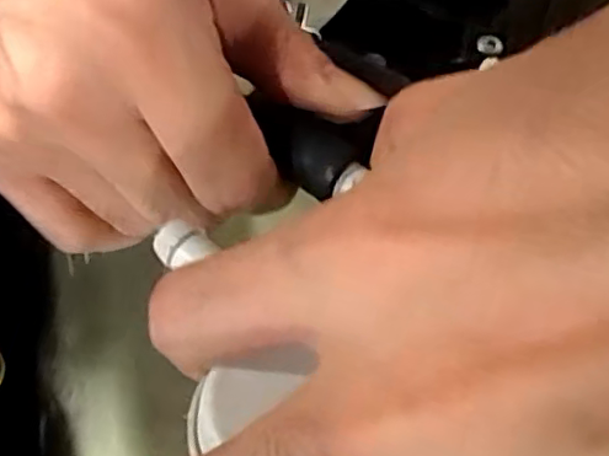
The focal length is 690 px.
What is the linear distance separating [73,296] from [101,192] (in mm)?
232

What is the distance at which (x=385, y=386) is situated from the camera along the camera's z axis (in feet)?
0.31

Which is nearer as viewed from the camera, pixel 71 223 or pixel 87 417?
pixel 71 223

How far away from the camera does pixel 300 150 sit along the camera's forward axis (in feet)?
0.55

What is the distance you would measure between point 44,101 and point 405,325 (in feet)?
0.31

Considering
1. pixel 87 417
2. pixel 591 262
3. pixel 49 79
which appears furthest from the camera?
pixel 87 417

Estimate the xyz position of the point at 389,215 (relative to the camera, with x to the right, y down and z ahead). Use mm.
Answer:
(11, -2, 101)

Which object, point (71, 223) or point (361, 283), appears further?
point (71, 223)

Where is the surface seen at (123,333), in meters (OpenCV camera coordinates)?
(-0.093, 0.054, 0.346)

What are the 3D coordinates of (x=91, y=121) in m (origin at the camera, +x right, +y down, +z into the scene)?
(-0.048, -0.024, 0.150)

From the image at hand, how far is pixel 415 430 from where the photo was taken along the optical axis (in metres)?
0.09

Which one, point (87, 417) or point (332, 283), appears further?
point (87, 417)

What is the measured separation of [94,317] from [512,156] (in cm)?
30.6

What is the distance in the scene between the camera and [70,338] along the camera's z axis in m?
0.37

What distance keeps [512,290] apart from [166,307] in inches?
2.37

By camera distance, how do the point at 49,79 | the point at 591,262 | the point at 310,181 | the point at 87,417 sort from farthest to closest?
1. the point at 87,417
2. the point at 310,181
3. the point at 49,79
4. the point at 591,262

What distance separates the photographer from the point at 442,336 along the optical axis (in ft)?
0.31

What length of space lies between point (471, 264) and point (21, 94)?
0.348 feet

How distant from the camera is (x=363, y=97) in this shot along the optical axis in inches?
6.62

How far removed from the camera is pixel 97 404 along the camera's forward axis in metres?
0.34

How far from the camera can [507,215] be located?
0.09 metres

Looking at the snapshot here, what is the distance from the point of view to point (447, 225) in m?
0.10

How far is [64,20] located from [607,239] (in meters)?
0.11
